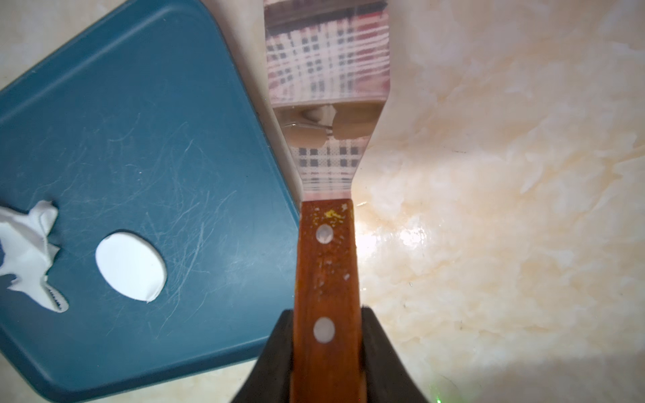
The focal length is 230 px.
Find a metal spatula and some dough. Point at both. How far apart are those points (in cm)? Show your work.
Metal spatula: at (328, 38), depth: about 7.9 cm
Dough: at (131, 263), depth: about 20.3 cm
Gap in the image plane: about 20.6 cm
Depth gap = 20.3 - 7.9 = 12.4 cm
Straight-line distance = sqrt(gap in the image plane^2 + depth gap^2) = sqrt(20.6^2 + 12.4^2) = 24.0 cm
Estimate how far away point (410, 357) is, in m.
0.209
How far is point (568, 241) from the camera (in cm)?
17.0
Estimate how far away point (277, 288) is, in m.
0.199
